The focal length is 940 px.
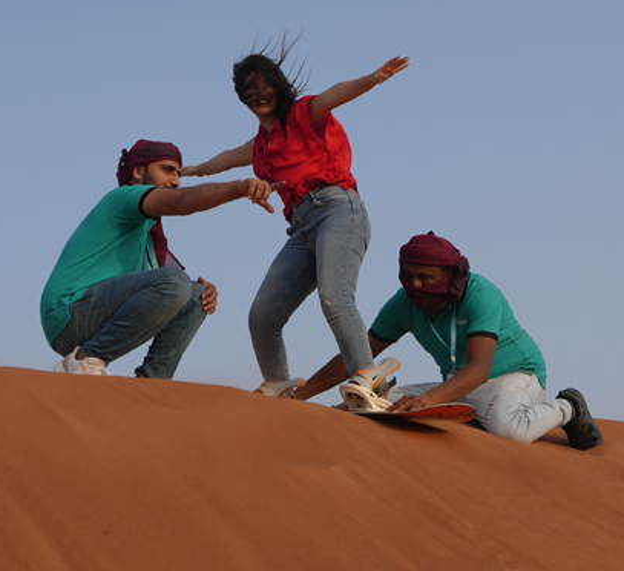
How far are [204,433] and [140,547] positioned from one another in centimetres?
80

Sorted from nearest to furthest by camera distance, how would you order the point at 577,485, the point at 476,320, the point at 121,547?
the point at 121,547 → the point at 577,485 → the point at 476,320

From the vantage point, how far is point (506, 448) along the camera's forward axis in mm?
4183

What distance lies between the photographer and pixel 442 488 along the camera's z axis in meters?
3.58

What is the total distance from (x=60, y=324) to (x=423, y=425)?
2.11m

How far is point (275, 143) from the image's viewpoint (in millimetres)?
5250

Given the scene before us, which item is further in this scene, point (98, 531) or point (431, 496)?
point (431, 496)

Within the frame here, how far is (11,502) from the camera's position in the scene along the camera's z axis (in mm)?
2766

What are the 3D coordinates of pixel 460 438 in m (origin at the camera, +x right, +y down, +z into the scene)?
(0.67, 0.69, 4.20)

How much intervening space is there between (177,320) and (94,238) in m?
0.66

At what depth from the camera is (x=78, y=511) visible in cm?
280

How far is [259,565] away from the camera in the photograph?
274 centimetres

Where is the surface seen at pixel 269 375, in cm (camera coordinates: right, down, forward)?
(-24, 50, 526)

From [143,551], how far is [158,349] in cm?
261

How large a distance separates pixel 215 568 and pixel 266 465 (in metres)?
0.69

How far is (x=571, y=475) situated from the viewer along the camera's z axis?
4.06 m

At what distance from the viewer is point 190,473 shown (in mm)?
3157

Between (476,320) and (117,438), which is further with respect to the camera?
(476,320)

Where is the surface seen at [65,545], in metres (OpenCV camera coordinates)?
(-0.68, 0.72, 2.62)

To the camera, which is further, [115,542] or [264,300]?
[264,300]

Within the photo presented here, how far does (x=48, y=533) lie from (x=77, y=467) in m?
0.38

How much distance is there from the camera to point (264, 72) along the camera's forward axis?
528 cm

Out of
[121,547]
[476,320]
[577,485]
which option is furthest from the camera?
[476,320]
